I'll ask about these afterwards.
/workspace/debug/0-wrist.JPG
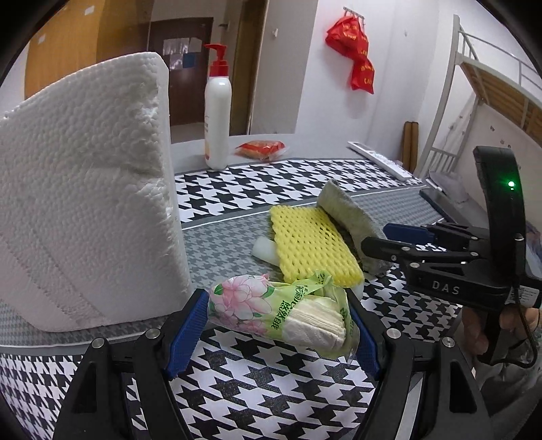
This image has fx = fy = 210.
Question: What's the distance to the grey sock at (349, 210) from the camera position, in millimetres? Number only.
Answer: 185

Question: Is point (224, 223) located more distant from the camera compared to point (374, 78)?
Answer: no

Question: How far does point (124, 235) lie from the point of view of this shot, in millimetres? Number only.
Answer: 79

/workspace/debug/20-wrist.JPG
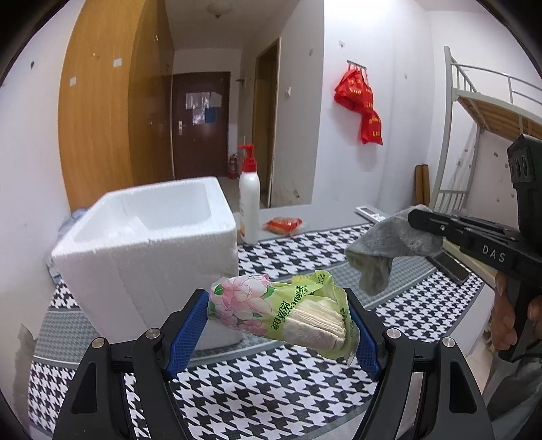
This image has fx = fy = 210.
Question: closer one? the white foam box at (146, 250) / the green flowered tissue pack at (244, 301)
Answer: green flowered tissue pack

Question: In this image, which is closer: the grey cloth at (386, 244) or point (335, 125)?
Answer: grey cloth at (386, 244)

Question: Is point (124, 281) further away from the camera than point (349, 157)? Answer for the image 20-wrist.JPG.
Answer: no

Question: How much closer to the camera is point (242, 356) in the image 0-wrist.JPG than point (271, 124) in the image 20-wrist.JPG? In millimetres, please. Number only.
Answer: 2023

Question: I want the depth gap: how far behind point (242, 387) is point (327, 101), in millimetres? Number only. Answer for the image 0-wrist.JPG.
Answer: 1088

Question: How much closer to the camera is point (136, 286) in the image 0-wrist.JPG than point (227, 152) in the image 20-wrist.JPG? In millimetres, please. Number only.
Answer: 3447

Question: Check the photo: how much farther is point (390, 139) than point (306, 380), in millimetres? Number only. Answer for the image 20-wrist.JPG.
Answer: 1329

